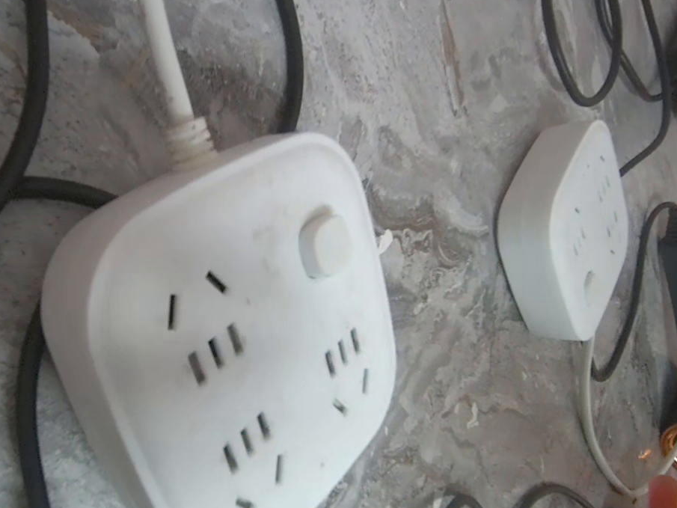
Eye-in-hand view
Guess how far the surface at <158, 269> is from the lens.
I'd estimate 10.3 centimetres.
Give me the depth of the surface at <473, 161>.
Somewhere near 27.4 centimetres.
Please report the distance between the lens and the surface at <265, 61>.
Estimated at 17.5 centimetres.
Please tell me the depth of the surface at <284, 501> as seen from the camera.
That's 13.5 centimetres.
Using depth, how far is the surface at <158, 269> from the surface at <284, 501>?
Roughly 7.3 centimetres.
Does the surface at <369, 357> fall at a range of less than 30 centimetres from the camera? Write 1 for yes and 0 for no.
1
